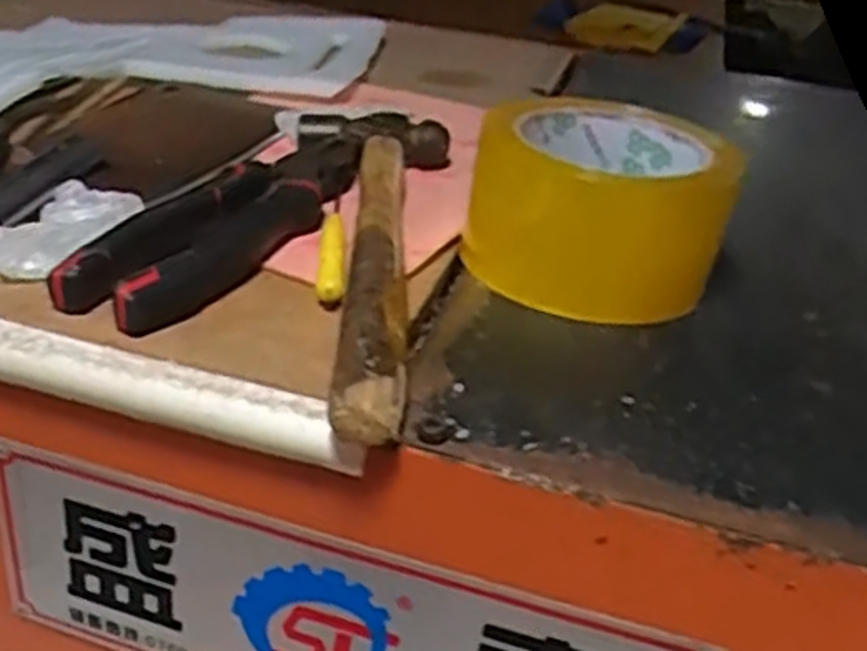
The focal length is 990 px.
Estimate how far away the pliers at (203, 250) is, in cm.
43.4
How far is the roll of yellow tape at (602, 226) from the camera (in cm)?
41.3
